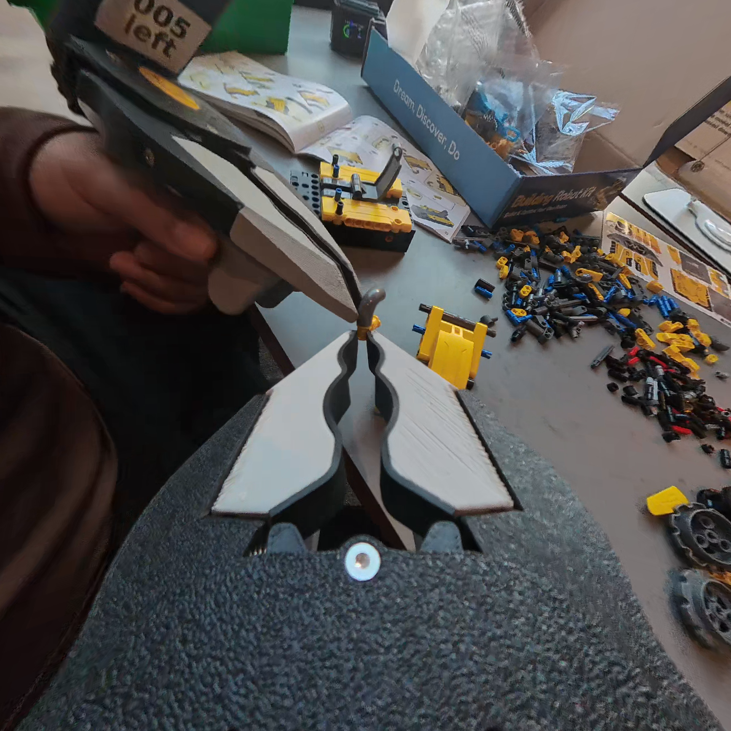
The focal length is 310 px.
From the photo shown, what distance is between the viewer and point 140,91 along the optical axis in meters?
0.12

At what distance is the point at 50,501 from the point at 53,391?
0.07 m

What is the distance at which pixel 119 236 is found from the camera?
16.3 cm

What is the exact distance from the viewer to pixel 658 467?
232mm

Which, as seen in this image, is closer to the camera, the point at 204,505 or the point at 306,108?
the point at 204,505

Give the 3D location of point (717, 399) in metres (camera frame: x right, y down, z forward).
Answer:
(0.333, 0.032, 0.290)

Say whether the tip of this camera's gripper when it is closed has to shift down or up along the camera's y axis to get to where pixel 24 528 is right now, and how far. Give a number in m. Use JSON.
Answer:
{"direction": "down", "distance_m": 0.092}

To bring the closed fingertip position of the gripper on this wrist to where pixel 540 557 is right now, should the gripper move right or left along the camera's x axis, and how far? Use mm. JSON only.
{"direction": "right", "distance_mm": 32}

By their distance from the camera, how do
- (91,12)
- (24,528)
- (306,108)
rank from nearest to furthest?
(91,12) → (24,528) → (306,108)

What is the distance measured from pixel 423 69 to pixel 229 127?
0.30m

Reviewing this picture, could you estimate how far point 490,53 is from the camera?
0.32m

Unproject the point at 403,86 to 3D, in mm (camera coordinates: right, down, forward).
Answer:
(46, -342, 376)

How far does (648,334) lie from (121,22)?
1.444 ft

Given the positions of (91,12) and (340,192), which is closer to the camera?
(91,12)

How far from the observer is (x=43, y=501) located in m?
0.16

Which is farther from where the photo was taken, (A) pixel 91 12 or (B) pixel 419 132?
(B) pixel 419 132

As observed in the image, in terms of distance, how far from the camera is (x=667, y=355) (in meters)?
0.30

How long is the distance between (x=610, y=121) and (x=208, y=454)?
23.38 inches

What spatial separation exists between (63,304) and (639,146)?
65.9 cm

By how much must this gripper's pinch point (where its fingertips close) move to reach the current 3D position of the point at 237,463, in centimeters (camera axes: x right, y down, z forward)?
(-3.0, 3.7, -8.0)

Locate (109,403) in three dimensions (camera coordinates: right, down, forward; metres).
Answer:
(-0.205, 0.030, 0.245)

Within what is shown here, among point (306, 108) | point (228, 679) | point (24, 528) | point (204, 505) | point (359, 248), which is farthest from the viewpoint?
point (306, 108)

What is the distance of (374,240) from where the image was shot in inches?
10.43

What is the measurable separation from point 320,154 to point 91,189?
0.23m

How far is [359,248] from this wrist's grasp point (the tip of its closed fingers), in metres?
0.15

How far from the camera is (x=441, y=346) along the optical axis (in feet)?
0.63

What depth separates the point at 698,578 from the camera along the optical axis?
7.20 inches
